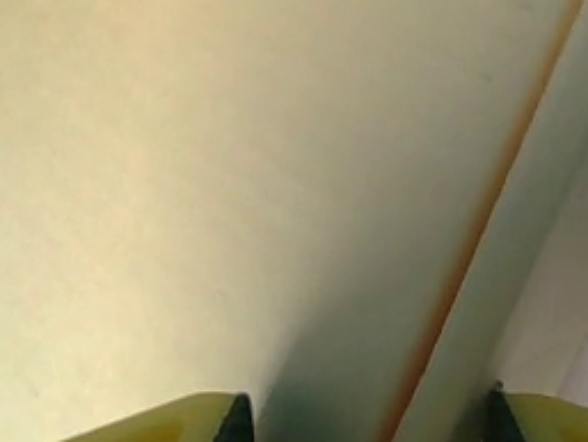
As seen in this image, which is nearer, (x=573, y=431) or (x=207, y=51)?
(x=573, y=431)

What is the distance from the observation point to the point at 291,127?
0.316 ft

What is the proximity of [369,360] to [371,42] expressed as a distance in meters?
0.032

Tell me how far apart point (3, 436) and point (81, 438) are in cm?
5.1

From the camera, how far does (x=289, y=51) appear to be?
96 mm

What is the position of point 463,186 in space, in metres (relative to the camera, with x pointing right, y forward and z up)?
(0.016, 0.086, 0.003)

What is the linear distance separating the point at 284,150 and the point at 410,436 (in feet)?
0.105

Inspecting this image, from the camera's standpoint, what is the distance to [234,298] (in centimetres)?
10.2

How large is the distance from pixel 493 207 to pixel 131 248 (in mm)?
47

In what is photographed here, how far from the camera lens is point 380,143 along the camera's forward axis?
3.56 inches

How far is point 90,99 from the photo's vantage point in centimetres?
11.4

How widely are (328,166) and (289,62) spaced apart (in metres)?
0.012

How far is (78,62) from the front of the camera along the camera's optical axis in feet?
0.375

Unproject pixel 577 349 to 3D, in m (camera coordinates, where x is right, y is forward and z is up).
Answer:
(0.038, 0.121, -0.017)

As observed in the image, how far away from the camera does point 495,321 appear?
86 mm

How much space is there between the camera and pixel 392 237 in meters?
0.090

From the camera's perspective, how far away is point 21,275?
0.404 feet

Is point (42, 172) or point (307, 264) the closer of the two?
point (307, 264)

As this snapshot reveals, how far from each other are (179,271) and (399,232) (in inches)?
1.16

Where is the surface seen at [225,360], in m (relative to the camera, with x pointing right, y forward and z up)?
(-0.008, 0.104, -0.015)
